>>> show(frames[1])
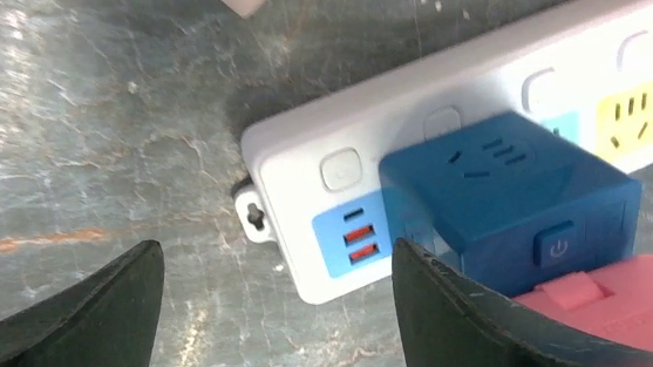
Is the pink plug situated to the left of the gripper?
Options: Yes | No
No
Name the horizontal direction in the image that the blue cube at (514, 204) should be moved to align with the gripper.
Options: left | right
left
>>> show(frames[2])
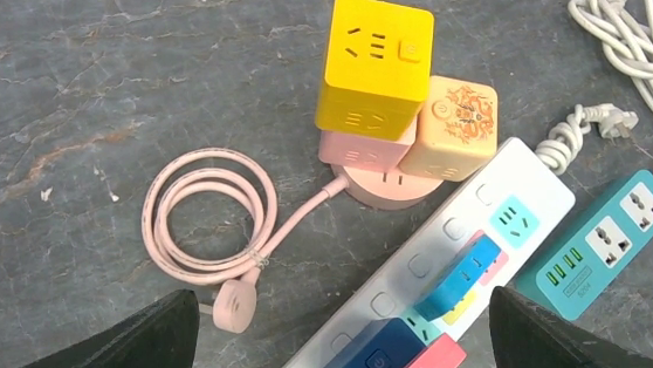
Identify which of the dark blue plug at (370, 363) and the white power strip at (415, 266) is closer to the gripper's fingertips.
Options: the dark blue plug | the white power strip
the dark blue plug
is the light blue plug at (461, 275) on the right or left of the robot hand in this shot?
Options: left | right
right
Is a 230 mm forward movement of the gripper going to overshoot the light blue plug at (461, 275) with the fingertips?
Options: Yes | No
Yes
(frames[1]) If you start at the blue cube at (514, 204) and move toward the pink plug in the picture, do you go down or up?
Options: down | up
down
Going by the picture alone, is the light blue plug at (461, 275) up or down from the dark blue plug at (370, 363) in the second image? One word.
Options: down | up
up
